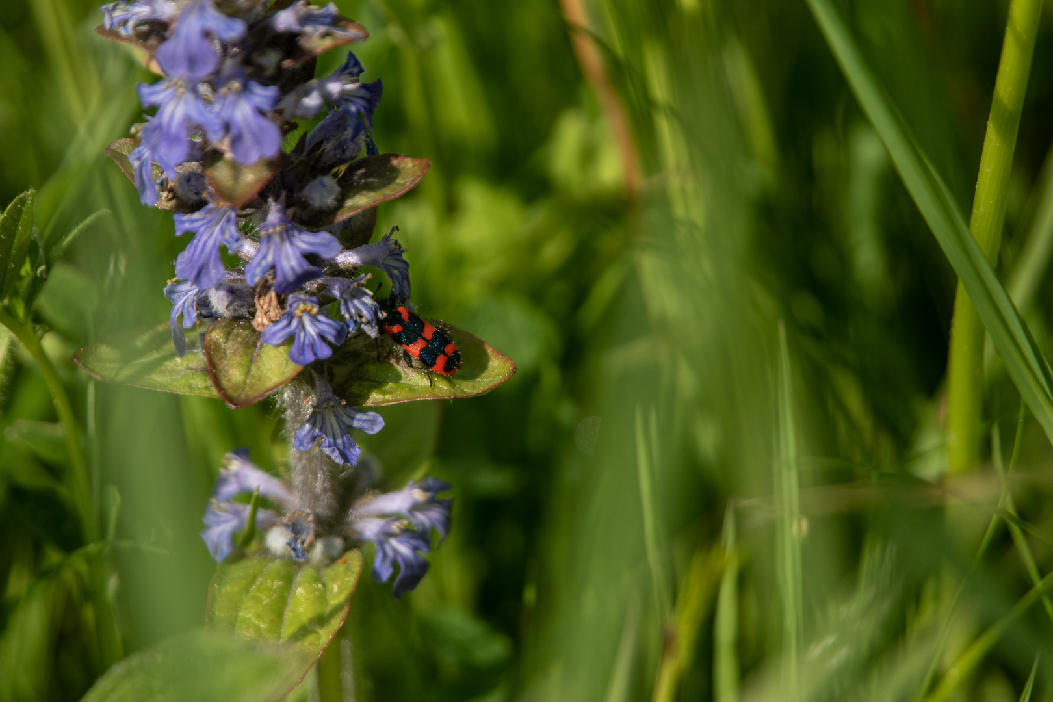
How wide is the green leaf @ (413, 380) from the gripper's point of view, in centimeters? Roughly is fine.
roughly 1 cm
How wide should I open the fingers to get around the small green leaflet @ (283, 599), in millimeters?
Looks like 16 mm.
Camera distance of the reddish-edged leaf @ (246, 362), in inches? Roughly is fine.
About 5 in.
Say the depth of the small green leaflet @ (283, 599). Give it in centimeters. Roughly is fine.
I'd say 14 cm.
